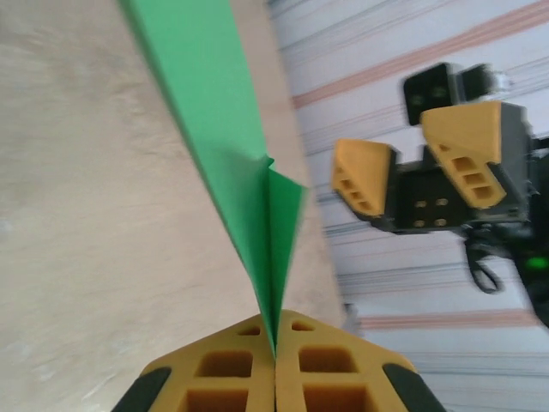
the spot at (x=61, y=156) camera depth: 9.8 in.
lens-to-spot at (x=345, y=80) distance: 26.5 in.
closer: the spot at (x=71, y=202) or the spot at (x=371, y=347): The spot at (x=371, y=347).
